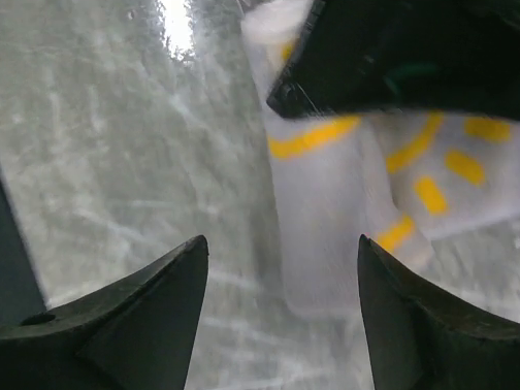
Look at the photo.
How far off are the gripper fingertips from the roll @ (318, 209), in millimeters?
33

